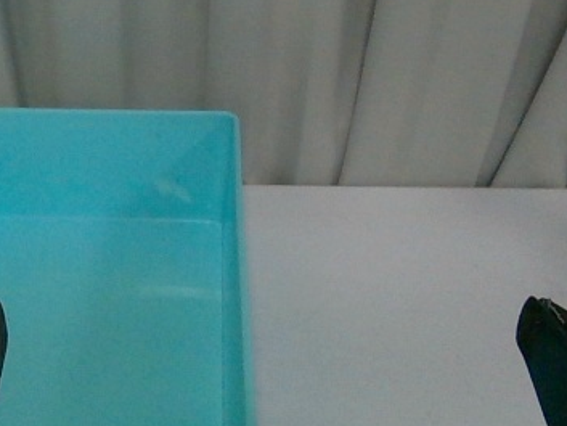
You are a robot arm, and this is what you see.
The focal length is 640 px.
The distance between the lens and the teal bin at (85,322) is 437 millimetres.
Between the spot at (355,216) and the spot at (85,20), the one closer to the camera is the spot at (85,20).
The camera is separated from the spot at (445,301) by 503 millimetres.
